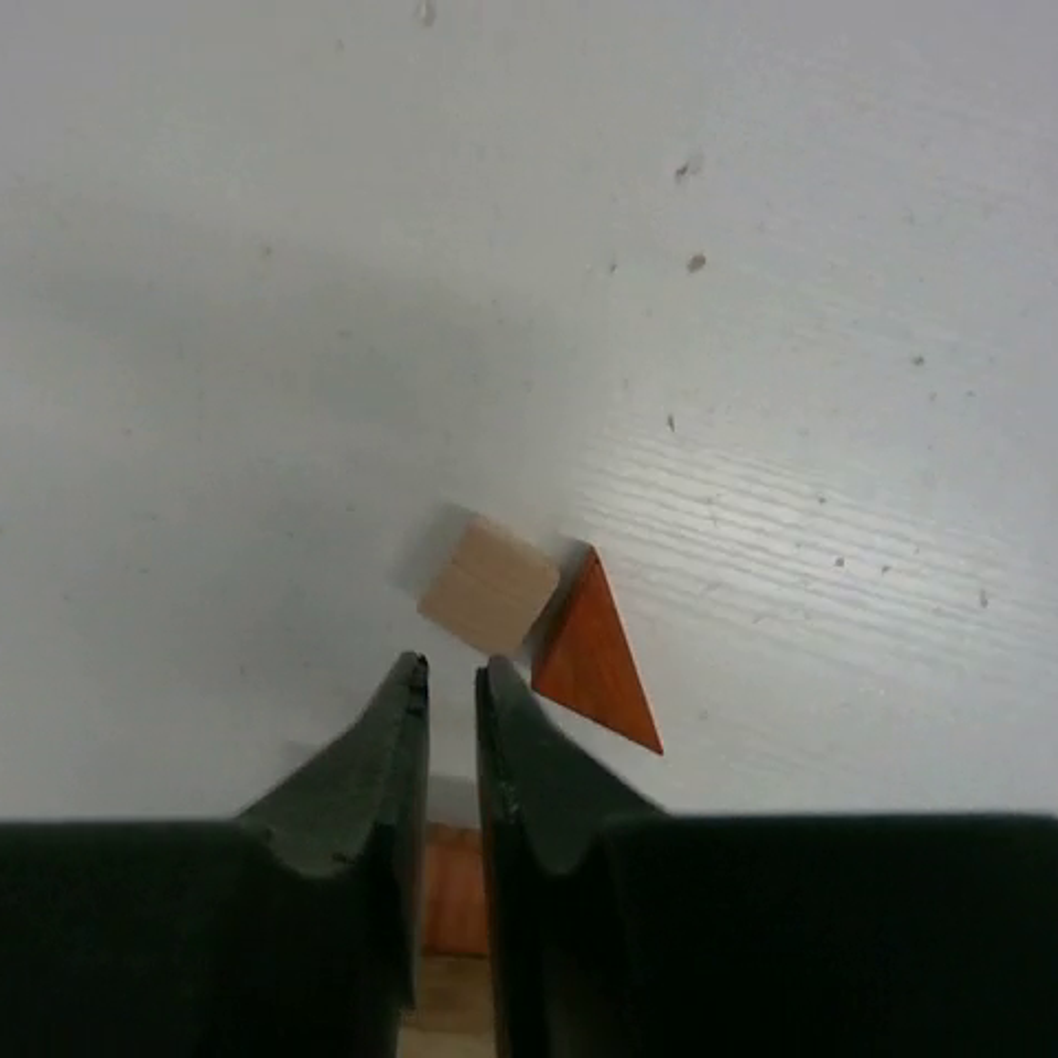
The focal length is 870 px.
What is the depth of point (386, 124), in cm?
25.7
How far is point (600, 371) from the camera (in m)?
0.258
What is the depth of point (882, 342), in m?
0.251
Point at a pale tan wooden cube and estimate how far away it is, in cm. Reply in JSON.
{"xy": [499, 583], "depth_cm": 24.0}
